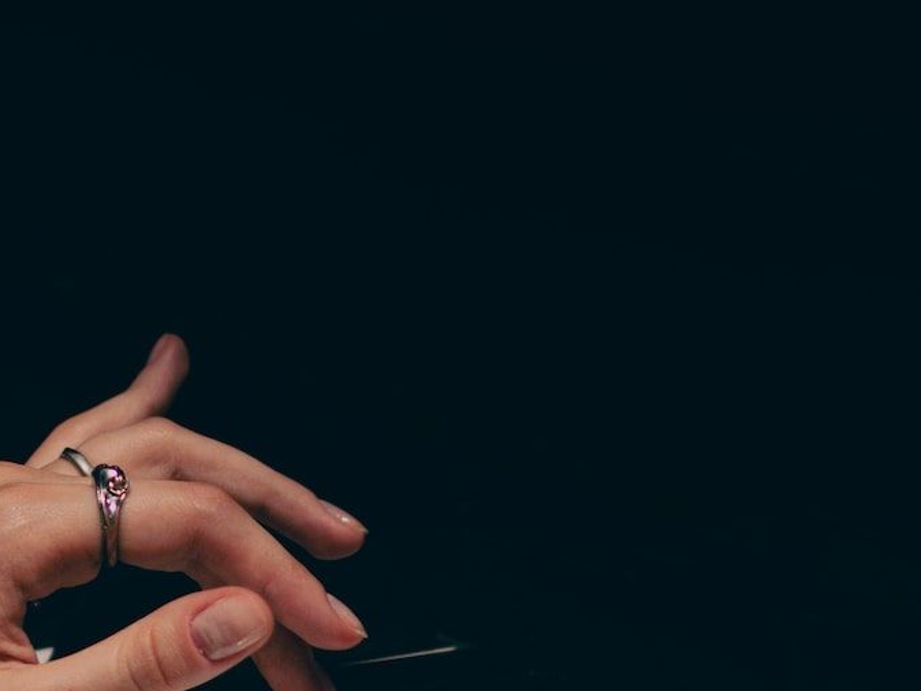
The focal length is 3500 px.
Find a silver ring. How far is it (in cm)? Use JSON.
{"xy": [110, 508], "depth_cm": 73.6}
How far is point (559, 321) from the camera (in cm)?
78.4
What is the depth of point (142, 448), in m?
0.777
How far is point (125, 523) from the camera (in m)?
0.736
